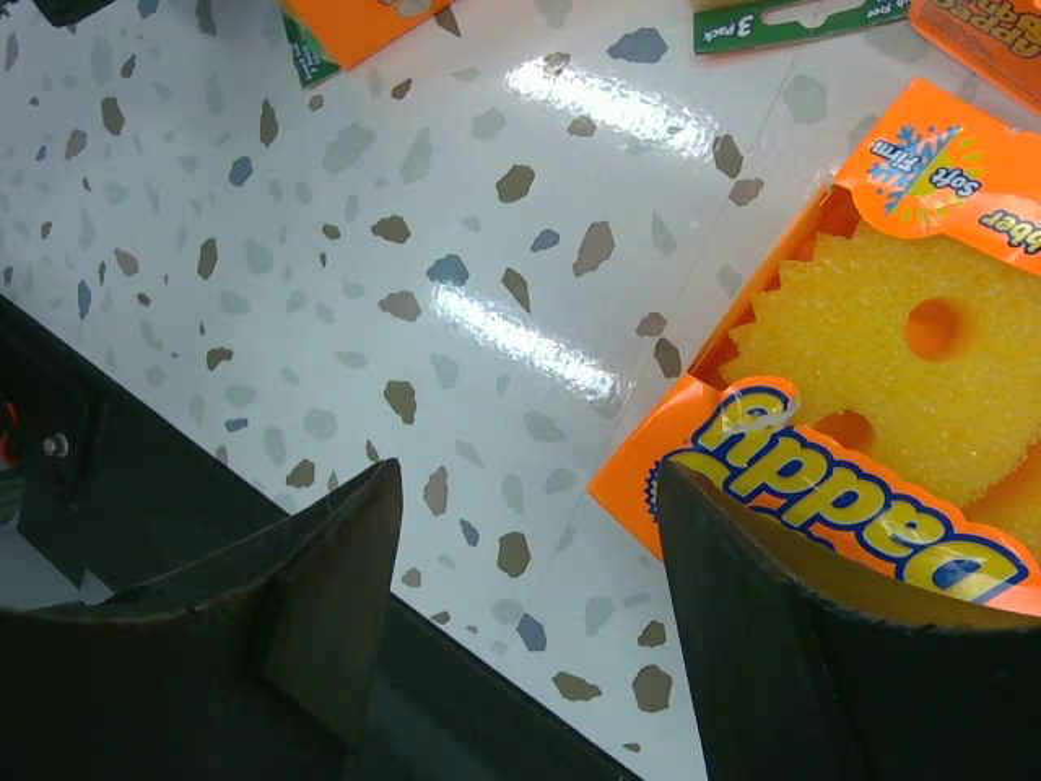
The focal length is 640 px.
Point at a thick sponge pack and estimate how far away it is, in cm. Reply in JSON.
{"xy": [913, 337], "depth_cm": 15.2}
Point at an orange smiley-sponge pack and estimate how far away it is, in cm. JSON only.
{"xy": [858, 399], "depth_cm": 15.8}
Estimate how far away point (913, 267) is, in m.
0.150
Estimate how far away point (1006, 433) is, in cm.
14.6
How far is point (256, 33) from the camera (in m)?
0.275
